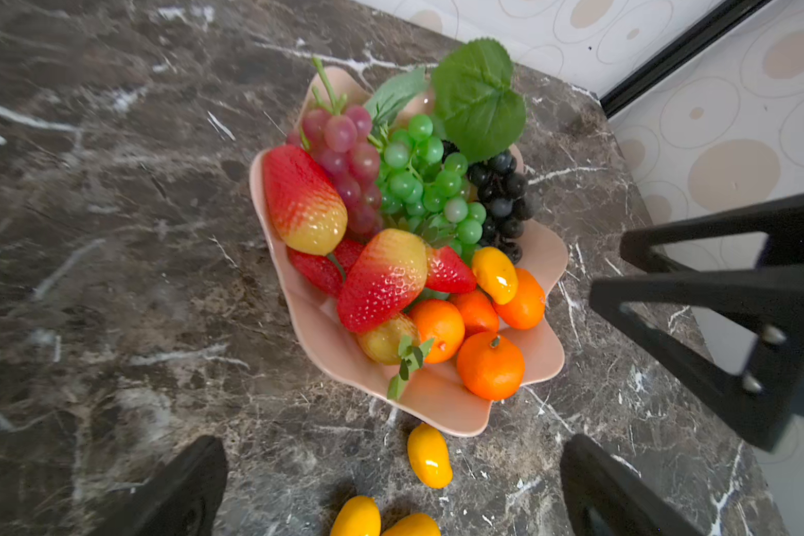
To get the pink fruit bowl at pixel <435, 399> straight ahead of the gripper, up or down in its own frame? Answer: down
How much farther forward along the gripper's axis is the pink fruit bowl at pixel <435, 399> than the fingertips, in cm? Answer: 9.0
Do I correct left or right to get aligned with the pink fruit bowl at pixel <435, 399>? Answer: right
